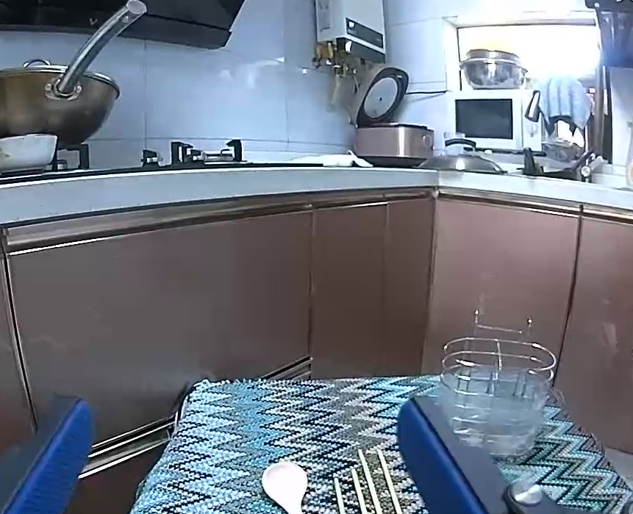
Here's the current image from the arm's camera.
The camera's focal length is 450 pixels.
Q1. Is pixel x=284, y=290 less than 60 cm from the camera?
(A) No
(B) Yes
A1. A

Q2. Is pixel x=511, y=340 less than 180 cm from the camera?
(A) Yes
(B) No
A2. A

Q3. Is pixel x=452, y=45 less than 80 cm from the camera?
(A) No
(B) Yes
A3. A

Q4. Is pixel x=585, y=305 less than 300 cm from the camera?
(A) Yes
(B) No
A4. A

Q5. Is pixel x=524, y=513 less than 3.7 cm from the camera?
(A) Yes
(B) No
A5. B

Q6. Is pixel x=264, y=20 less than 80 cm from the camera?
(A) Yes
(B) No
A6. B

